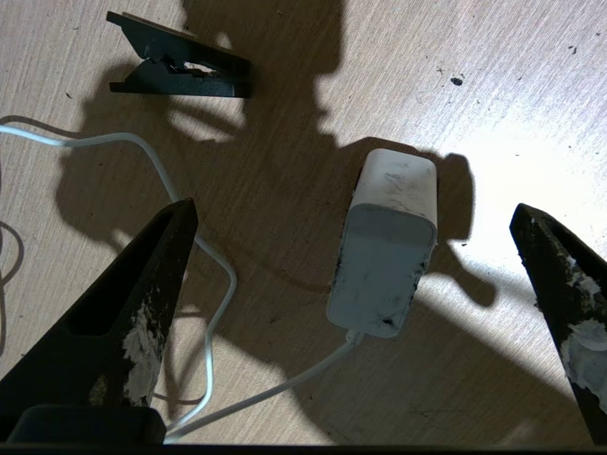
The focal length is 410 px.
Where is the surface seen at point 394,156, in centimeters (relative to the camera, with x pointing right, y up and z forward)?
(4.0, 3.1, 17.9)

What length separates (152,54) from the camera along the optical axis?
198mm

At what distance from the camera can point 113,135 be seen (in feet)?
0.741

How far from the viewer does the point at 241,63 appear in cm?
19.3

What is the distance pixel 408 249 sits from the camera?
136 mm

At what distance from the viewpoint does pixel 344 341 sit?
228 millimetres

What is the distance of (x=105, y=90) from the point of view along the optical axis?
0.731 ft

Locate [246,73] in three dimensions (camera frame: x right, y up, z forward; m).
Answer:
(-0.027, 0.074, 0.198)

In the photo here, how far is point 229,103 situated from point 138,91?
0.045 meters

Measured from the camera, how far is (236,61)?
0.191 m

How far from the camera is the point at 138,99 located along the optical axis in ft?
0.721

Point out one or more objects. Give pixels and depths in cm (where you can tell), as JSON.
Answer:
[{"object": "white adapter", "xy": [387, 253]}, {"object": "black clip", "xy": [181, 66], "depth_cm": 19.7}]

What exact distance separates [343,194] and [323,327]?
7.6 centimetres
